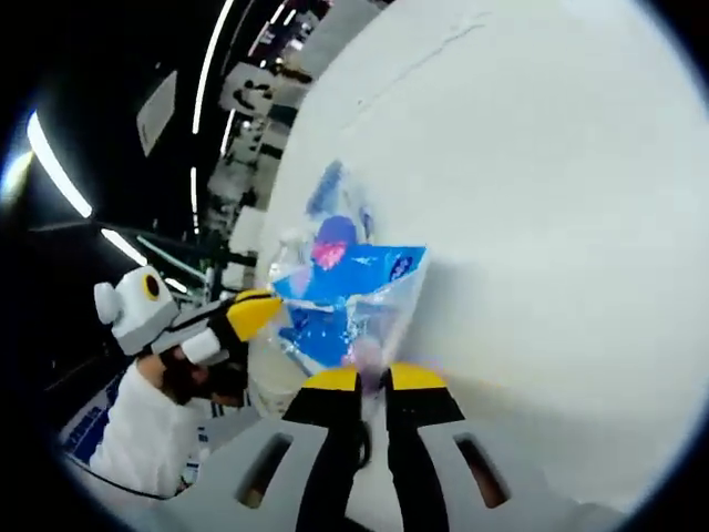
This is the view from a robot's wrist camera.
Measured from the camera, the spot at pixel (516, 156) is 116 millimetres away.
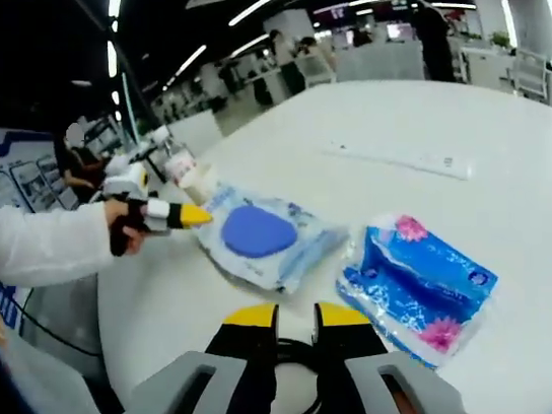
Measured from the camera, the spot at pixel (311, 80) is 2464 millimetres away.
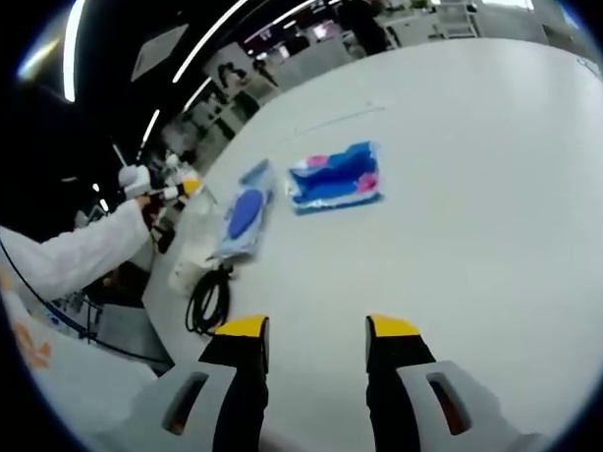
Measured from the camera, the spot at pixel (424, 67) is 354 millimetres away.
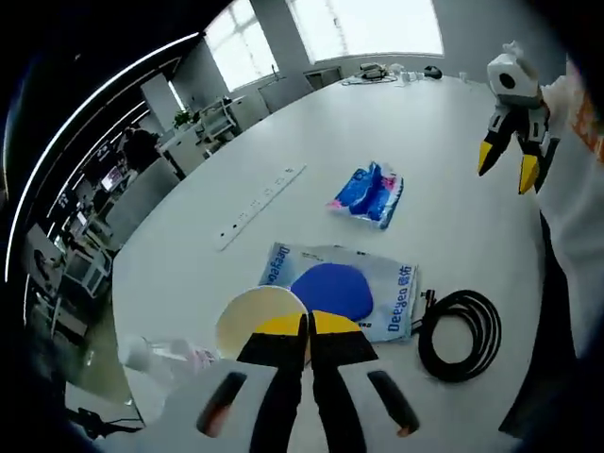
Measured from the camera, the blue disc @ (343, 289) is 244 millimetres away.
